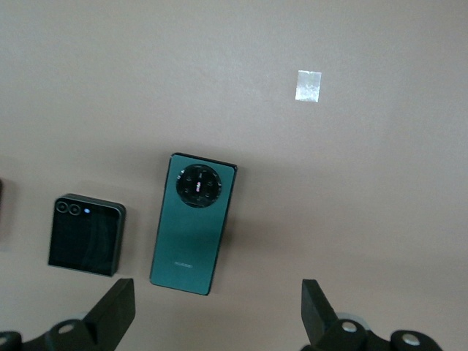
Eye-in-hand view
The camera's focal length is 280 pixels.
Question: Suppose the green phone at (199, 182) stays put and the black phone at (88, 223) is blown toward it. Would the black phone at (88, 223) drift to the right in the photo?
a: yes
b: no
Answer: a

Question: Taking x as the pixel column, increasing rightward, which object would argmax over x return: the black phone at (88, 223) or the green phone at (199, 182)?
a: the green phone
b: the black phone
Answer: a

